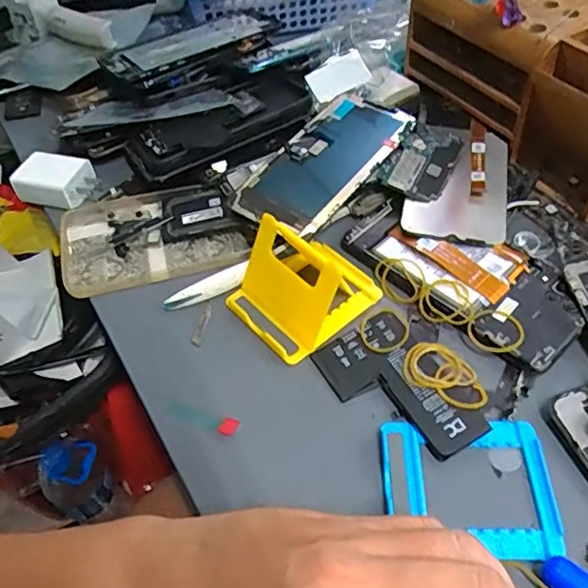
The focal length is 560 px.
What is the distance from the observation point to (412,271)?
0.370 m

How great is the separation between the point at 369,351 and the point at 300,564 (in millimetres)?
149

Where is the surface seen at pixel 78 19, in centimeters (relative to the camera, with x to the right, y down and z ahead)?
(-21.4, -27.3, 56.1)

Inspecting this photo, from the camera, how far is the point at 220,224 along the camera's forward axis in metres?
0.415

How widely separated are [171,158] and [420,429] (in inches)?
10.61

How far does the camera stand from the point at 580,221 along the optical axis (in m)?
0.397

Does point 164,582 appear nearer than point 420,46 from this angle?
Yes

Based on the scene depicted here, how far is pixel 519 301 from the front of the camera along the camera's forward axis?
348mm

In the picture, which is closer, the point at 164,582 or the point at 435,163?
the point at 164,582

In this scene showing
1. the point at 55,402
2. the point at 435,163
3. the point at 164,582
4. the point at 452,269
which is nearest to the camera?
the point at 164,582

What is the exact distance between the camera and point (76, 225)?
1.386 ft

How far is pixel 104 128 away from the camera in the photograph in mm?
460

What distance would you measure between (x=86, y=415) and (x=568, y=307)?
2.182 feet

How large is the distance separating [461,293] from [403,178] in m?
0.099

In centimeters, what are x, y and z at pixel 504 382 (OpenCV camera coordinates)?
(12.3, 5.1, 32.9)

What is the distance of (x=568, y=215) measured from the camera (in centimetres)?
40.0

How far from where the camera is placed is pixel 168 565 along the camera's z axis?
0.239 m

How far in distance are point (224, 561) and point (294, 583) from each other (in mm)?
39

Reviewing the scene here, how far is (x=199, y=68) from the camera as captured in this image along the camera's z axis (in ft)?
1.630

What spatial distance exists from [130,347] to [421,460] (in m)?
0.191

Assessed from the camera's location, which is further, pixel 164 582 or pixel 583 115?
pixel 583 115

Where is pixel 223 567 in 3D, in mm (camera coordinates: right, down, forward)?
(-29, 112, 232)

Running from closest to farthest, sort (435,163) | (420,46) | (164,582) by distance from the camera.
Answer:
(164,582), (435,163), (420,46)
